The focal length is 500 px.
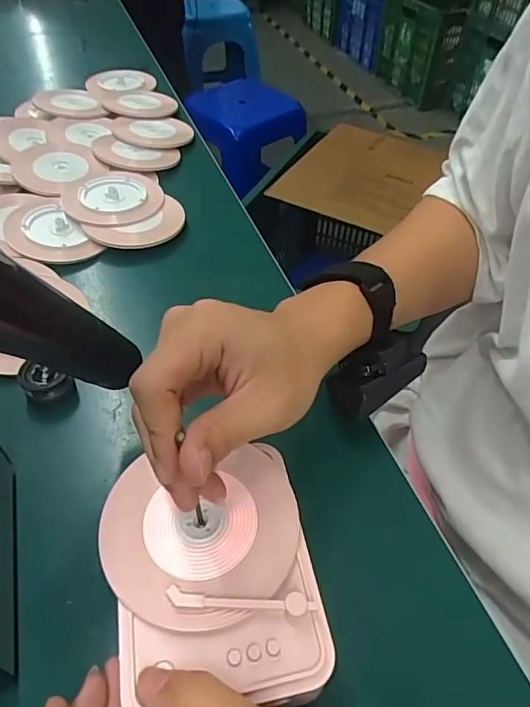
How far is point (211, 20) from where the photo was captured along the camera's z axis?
5.551 feet

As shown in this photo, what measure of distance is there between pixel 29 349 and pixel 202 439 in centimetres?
11.5

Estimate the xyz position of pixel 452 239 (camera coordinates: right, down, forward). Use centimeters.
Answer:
(13.6, -8.3, 36.0)

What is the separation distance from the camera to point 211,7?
1.696m

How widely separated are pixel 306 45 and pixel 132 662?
2.709 meters

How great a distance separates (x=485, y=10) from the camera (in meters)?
1.820

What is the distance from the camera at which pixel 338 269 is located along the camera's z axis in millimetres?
318

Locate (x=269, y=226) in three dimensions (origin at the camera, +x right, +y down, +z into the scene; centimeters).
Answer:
(1.2, -33.7, 131.8)

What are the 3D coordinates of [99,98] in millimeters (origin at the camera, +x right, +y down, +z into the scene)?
(-222, -341, 656)

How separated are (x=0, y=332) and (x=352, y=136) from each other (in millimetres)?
1162

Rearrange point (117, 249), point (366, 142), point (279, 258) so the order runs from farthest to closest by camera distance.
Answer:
point (279, 258), point (366, 142), point (117, 249)

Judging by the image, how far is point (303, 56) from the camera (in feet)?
7.501

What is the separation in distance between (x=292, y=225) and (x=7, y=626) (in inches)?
47.89

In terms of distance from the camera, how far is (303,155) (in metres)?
1.192

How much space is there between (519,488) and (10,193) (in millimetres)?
522

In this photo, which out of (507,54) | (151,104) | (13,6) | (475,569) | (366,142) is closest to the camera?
(507,54)

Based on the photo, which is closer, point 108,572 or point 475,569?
point 108,572

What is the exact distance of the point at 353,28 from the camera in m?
2.353

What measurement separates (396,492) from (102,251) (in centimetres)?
33.7

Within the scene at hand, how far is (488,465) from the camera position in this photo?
0.350 meters

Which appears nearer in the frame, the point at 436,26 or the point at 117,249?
the point at 117,249

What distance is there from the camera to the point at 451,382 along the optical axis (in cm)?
42.7

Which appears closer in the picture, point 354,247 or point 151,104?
point 151,104
